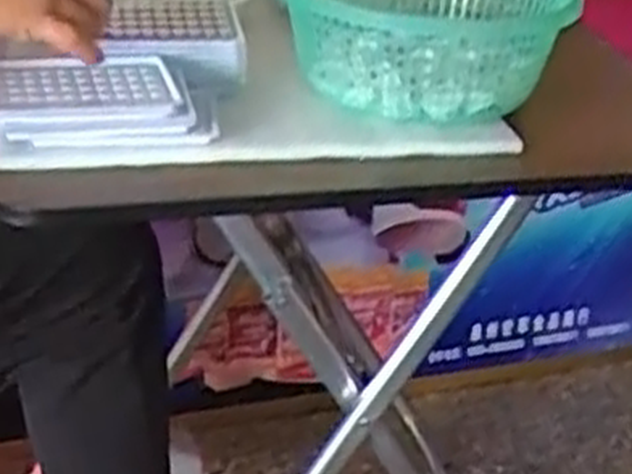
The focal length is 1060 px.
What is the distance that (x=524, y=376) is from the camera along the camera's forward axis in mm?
1654

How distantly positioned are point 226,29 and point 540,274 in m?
0.905

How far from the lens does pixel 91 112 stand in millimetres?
740

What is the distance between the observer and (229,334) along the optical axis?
58.44 inches

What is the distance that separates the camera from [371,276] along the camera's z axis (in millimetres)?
1515

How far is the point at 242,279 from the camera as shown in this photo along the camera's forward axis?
1.358 meters

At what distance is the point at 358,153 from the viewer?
0.794 metres

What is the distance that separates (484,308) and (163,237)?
539mm

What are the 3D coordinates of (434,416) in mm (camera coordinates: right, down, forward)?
(172, 262, 1535)

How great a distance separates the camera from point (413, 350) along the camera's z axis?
2.962ft

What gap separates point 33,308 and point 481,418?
2.901 ft

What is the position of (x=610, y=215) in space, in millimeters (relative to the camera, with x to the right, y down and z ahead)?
(449, -33, 1603)

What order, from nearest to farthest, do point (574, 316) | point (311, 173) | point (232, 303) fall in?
point (311, 173), point (232, 303), point (574, 316)

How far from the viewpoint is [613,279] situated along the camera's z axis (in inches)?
65.92

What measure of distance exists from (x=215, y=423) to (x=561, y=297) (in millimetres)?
571

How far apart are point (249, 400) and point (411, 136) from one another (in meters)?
0.825

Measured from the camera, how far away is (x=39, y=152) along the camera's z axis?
2.412 feet

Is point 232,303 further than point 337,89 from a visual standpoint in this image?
Yes

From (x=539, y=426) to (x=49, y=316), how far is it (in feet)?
3.096

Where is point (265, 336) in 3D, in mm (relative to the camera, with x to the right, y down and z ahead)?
(-71, 139, 1495)

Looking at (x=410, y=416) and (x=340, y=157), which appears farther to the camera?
(x=410, y=416)

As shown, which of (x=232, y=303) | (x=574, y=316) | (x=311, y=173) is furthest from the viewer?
(x=574, y=316)

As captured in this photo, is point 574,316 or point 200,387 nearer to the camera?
point 200,387
